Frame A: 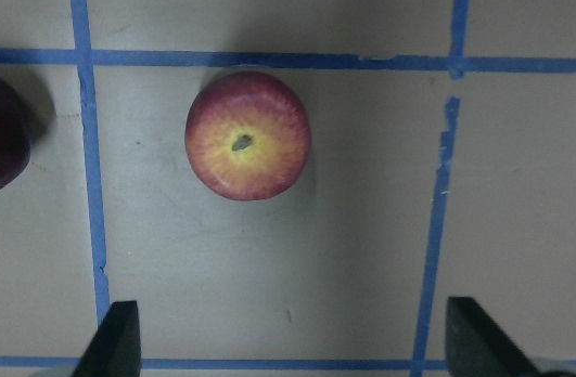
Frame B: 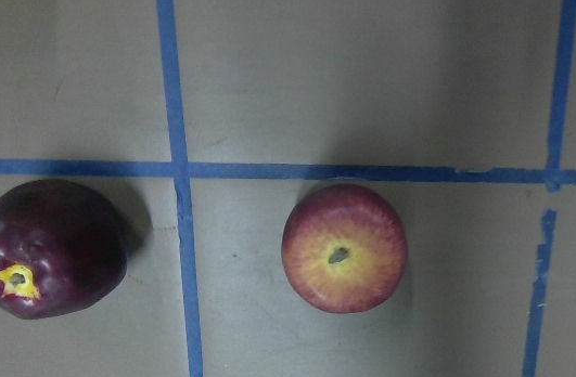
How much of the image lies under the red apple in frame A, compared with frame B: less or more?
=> More.
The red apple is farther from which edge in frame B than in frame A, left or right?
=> Left.
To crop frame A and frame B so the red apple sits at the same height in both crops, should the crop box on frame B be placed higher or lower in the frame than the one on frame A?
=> Lower.
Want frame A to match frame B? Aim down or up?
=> Up.
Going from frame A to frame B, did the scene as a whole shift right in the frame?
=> Yes.
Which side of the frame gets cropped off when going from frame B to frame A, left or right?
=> Left.
